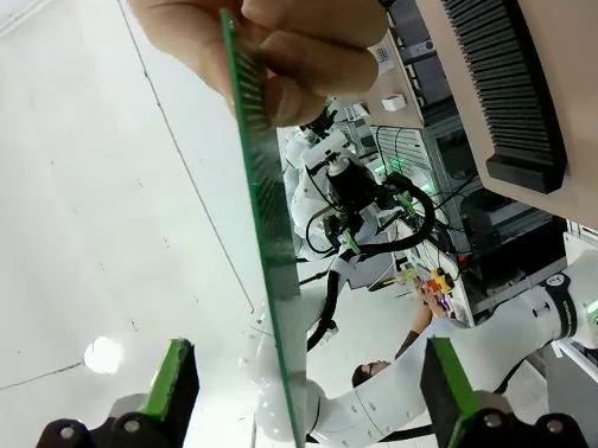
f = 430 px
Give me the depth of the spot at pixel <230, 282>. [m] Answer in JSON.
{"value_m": 5.52}
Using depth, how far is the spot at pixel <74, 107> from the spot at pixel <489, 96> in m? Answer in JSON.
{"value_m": 5.40}
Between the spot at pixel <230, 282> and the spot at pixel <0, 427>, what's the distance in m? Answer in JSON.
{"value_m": 3.54}
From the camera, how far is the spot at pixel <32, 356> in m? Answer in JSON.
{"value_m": 4.75}
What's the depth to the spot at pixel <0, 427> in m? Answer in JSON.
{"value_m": 3.70}
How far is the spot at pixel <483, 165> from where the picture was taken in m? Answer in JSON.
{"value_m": 0.79}
